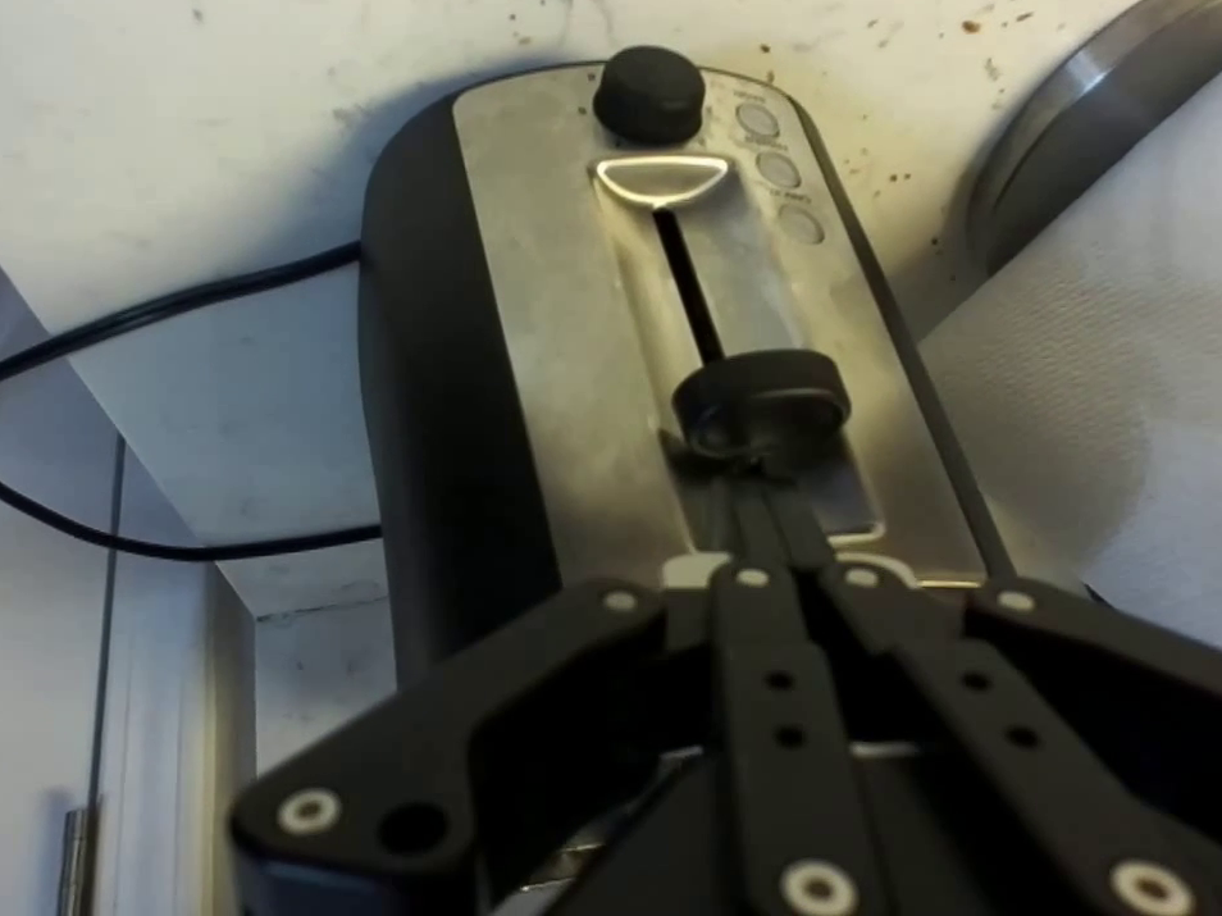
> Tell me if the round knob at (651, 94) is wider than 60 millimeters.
No
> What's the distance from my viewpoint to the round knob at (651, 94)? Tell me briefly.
237 millimeters.
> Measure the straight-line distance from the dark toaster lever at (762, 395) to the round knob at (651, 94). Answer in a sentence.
It comes to 96 millimeters.
